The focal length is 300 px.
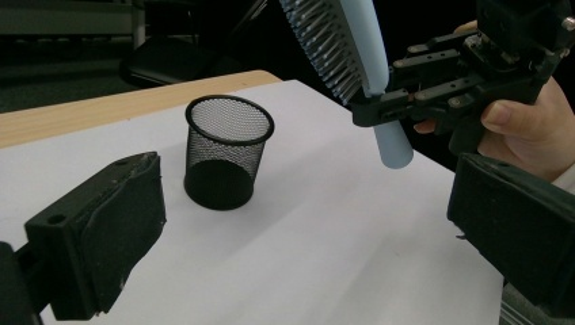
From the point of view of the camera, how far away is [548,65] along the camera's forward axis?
0.190 m

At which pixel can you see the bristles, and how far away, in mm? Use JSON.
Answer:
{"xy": [326, 46], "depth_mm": 167}

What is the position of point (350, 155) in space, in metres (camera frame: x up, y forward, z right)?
(0.013, 0.498, 0.107)

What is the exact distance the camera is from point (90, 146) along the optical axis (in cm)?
34.9

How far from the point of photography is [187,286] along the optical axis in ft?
0.841

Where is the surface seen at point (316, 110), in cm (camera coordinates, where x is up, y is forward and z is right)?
(10.5, 59.1, 5.9)

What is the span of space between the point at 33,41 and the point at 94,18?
0.604 metres

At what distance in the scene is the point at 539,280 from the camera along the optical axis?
66mm

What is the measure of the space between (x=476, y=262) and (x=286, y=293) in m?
0.268

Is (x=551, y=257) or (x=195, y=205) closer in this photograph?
(x=551, y=257)

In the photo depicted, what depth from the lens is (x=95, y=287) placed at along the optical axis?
6.1 cm

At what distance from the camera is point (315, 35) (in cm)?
16.3

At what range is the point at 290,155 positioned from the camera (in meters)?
0.450

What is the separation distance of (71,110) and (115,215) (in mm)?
455

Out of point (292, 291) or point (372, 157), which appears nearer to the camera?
point (292, 291)

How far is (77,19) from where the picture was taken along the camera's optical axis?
138.3cm

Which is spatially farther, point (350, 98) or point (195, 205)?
point (195, 205)

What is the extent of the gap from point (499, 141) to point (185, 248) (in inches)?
11.86
